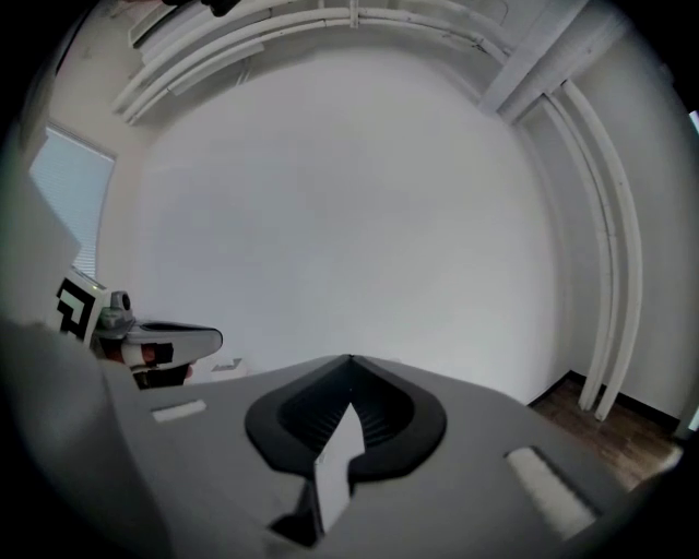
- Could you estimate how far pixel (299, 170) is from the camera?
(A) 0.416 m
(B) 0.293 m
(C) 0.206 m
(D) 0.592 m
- D
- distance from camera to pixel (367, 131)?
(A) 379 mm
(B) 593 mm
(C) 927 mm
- B
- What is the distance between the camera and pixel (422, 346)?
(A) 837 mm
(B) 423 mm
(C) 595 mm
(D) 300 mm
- C
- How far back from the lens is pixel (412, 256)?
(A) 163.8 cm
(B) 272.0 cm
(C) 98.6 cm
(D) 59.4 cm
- D
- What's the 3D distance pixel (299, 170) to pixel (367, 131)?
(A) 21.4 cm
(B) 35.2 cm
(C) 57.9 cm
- B
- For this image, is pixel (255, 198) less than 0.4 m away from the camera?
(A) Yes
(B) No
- B
